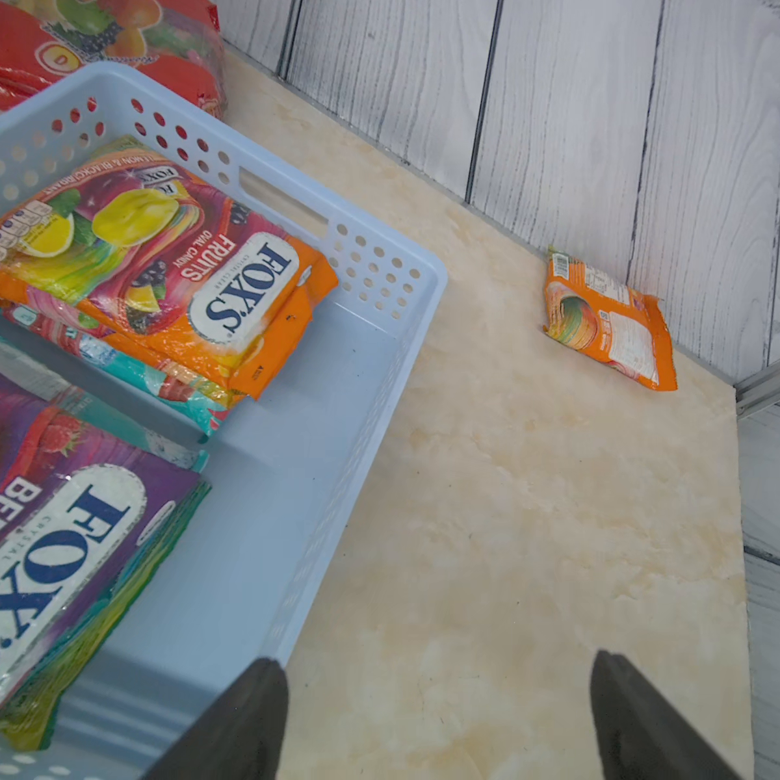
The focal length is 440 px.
Would a small pan to the left move the basket at (222, 608) closer to the edge of the picture?
no

Laying a cloth over one half of the frame, right or left, which half leaves the part of the basket at (222, 608) covered?
left

